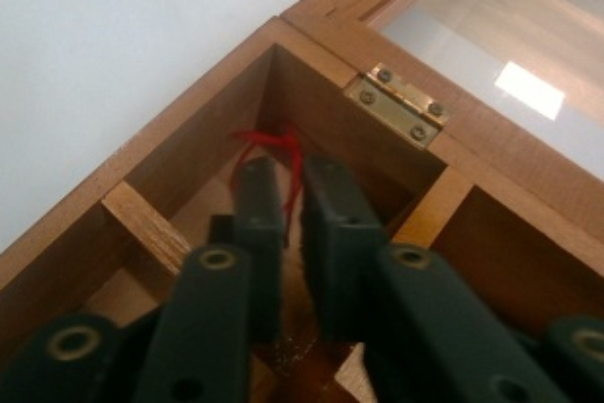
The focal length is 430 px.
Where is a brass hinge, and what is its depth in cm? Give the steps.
Pixel: (397, 104)
Edge pixels: (362, 78), (439, 132)
Apparent span = sqrt((439 - 362)^2 + (132 - 78)^2) = 94 px
True span: about 2.4 cm
Depth = focal length * true span / apparent span = 430 * 2.4 / 94 = 11.0 cm
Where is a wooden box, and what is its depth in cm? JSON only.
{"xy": [550, 243], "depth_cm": 9.7}
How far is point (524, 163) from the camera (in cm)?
10.5
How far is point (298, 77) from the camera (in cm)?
12.2
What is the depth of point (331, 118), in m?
0.124
